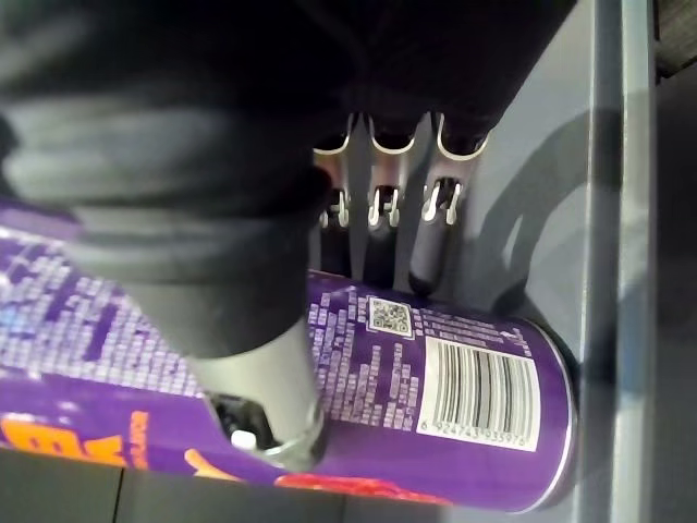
Question: Camera-to-spot at (137, 457) range (inches)?
Answer: 3.4

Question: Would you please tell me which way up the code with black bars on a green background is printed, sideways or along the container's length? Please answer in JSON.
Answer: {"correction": "The black bars are on a white background, not a green one."}

Question: At what distance from the camera does the spot at (358, 282) appear (inches)?
Answer: 4.7

Question: What's the as-the-crow-flies distance from the point at (540, 163) to the purple chips can at (436, 375) (inches)?
Answer: 3.9

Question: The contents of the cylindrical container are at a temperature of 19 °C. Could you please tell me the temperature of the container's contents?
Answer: It is 19 °C.

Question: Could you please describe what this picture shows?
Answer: A dark robotic hand with jointed fingers is reaching around a purple cylindrical container lying on its side on a grey surface.

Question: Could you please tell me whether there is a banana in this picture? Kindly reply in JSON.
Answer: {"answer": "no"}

Question: Checking: how far is the point at (540, 163) from my camera right now (inches)?
Answer: 5.3

